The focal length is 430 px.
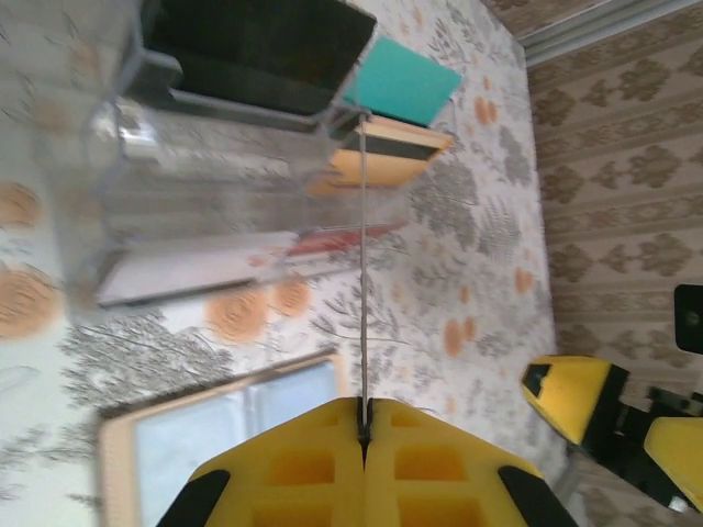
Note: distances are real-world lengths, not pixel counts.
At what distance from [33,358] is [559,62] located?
34.23 inches

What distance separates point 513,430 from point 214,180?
48.7 centimetres

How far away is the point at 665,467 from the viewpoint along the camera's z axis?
0.17 m

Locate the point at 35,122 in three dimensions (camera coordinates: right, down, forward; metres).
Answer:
(-0.136, -0.061, 0.181)

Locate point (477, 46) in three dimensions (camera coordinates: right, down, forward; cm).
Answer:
(16.3, -29.1, 56.8)

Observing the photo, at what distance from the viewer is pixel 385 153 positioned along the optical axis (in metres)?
0.24

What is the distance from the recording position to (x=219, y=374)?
236 mm

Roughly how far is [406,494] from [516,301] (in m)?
0.57

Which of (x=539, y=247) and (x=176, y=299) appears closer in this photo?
(x=176, y=299)

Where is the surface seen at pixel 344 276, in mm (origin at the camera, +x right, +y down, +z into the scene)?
(-8, 9, 323)

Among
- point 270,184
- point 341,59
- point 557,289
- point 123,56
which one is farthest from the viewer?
point 557,289

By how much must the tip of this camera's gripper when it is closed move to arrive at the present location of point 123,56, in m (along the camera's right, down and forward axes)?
(-0.073, -0.098, 0.036)

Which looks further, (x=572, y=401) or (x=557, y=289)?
(x=557, y=289)

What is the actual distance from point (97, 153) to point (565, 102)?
30.75 inches

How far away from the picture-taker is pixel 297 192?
0.23 meters

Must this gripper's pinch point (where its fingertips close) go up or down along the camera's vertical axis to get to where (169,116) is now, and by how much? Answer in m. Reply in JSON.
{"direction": "up", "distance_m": 0.088}

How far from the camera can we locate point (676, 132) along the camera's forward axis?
2.130 ft

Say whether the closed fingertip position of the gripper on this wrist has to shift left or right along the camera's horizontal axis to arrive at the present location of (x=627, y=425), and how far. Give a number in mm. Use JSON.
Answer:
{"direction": "right", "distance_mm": 173}

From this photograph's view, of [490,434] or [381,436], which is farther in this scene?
[490,434]

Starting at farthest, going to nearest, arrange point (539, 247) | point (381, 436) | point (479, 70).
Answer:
point (539, 247), point (479, 70), point (381, 436)

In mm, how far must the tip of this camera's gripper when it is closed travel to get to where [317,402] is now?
196

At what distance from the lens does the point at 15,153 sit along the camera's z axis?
175mm

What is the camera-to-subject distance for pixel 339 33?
0.544ft

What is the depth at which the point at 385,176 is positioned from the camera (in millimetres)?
262

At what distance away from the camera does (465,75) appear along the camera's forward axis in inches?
20.88

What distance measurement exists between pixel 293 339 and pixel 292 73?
169 mm
